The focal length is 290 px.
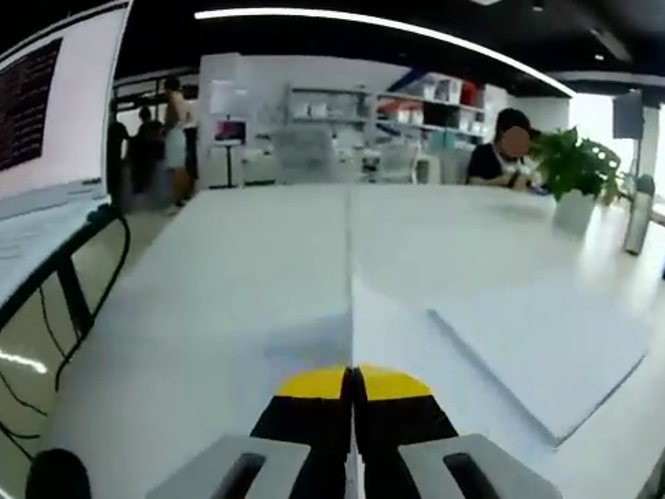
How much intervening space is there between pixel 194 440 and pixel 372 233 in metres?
0.507

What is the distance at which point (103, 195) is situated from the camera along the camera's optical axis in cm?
22.8

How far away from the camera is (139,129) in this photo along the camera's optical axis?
3336mm

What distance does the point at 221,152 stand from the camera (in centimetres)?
340.3

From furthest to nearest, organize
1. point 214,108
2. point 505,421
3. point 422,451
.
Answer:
point 214,108
point 505,421
point 422,451

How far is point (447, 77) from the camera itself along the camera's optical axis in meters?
4.964

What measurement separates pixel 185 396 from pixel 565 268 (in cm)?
64.1

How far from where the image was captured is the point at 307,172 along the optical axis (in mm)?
1769

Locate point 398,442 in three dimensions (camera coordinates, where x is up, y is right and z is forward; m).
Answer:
(-0.049, 0.016, 0.061)

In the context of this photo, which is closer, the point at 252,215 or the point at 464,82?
the point at 252,215

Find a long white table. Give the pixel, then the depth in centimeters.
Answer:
[268,266], 45.0 centimeters

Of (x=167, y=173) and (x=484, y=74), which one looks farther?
(x=484, y=74)

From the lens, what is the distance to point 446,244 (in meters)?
0.547

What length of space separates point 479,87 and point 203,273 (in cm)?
680.8

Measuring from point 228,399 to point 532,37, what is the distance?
16.787ft

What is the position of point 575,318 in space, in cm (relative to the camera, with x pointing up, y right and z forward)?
(-9.9, 33.4, 28.9)

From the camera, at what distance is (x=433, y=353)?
0.266 metres

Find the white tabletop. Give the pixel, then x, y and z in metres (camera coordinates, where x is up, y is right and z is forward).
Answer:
[240,280], at (-0.045, -0.134, 0.406)

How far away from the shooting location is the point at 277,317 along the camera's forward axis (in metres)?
0.326
